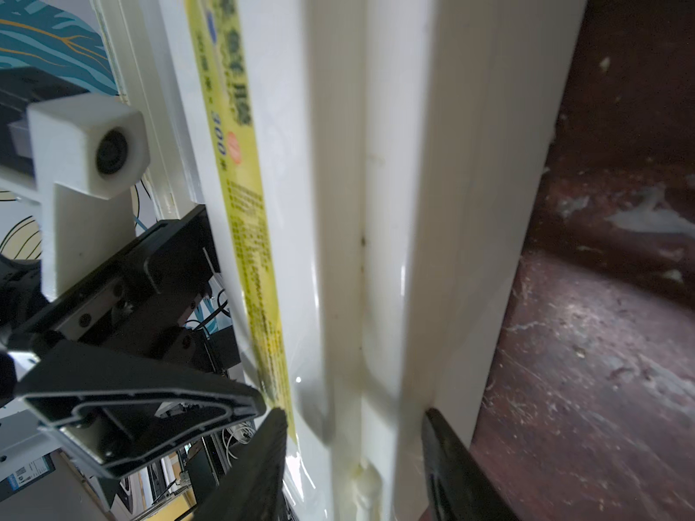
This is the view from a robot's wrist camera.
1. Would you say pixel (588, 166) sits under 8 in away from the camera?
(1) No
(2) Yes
(2) Yes
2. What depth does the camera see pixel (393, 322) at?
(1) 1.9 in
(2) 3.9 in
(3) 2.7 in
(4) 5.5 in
(3) 2.7 in
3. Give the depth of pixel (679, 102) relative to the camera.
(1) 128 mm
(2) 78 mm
(2) 78 mm
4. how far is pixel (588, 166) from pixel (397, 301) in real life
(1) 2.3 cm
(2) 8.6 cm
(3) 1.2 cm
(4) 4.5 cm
(2) 8.6 cm
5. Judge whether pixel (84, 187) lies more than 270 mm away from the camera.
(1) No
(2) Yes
(1) No
